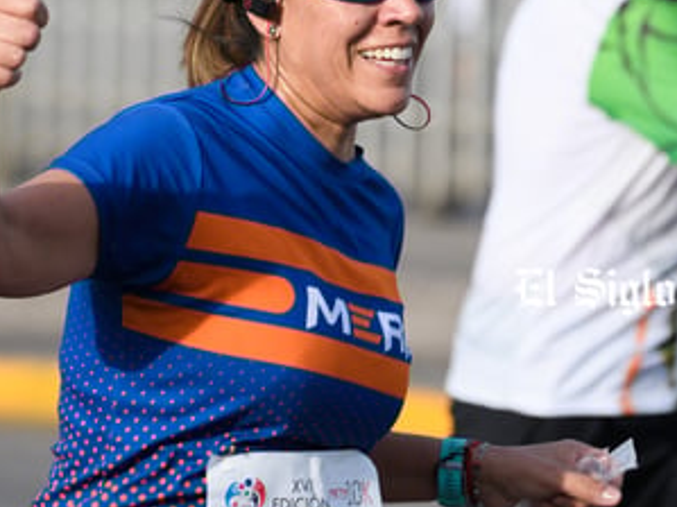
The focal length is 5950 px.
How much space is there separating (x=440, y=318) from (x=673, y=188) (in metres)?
13.1

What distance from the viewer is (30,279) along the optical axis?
19.2 feet

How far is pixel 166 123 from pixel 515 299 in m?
3.06

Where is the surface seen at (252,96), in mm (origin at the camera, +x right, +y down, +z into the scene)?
(-97, -177, 6685)

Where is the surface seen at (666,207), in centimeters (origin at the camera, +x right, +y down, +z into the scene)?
(52, -7, 935)

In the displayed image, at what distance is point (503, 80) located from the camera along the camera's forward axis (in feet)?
31.3

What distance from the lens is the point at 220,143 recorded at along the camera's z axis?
644 centimetres

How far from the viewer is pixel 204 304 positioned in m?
6.35

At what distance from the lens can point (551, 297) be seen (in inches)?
367

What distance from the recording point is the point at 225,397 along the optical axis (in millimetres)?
6366

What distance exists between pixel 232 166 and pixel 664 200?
298 centimetres

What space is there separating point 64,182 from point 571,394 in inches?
131

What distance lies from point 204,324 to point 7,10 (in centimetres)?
91

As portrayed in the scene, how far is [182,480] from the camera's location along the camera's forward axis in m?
6.37

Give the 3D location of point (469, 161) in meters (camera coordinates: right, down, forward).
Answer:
(0.61, -0.43, 27.72)

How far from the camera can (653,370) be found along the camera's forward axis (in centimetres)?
937

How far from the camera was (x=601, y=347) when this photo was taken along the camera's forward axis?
930 centimetres

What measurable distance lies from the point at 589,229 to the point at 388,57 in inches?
107
